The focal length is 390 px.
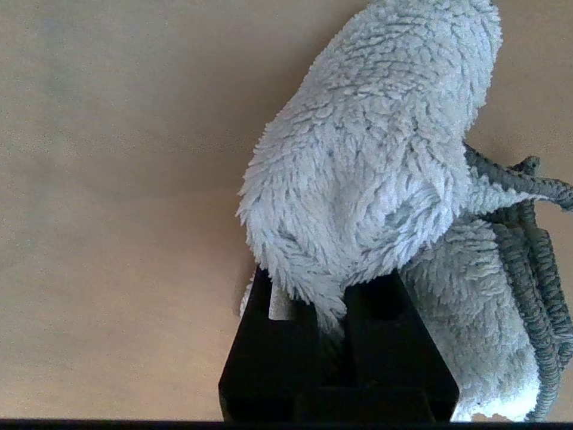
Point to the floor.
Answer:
[49, 209]

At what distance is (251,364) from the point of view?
7.7cm

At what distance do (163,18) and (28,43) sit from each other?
4.5cm

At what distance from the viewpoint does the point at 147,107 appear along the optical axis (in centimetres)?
14.0

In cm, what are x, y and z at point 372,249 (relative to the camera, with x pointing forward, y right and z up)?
(9.3, 2.0, -0.8)

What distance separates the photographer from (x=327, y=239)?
9.2 centimetres

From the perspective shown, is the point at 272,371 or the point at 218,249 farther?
the point at 218,249

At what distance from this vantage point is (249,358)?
0.078 metres

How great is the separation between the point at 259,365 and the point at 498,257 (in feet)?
0.255

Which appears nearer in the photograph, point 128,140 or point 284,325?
point 284,325

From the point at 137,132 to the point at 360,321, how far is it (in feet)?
0.342

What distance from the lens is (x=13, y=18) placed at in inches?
4.88

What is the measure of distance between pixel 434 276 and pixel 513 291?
23 millimetres

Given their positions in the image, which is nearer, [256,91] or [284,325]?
[284,325]

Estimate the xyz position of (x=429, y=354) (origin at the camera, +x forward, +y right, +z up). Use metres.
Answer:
(0.078, 0.029, -0.028)

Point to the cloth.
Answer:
(372, 162)

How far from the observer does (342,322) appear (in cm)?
9.0

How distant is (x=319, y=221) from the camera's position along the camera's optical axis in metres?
0.093

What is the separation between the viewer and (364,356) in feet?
0.257
